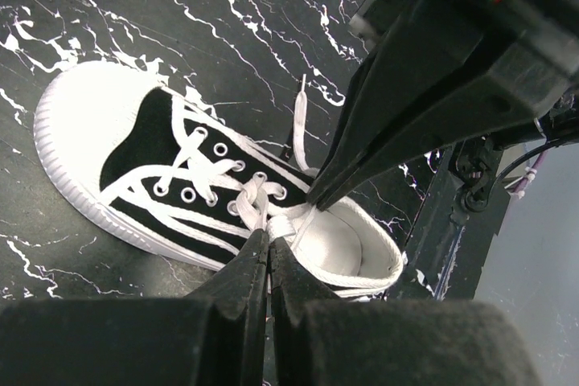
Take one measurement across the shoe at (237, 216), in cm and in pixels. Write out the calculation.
True size: about 21.8 cm
Endpoints: (41, 99), (365, 293)
Apparent size = sqrt((365 - 41)^2 + (293 - 99)^2) = 378 px
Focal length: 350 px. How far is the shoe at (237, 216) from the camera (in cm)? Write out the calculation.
Distance = focal length * true size / apparent size = 350 * 21.8 / 378 = 20.2 cm
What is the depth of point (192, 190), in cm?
20.0
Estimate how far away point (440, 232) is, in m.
0.380
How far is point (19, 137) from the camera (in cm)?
20.6
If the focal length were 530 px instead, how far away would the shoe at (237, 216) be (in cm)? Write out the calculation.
Distance = focal length * true size / apparent size = 530 * 21.8 / 378 = 30.6 cm
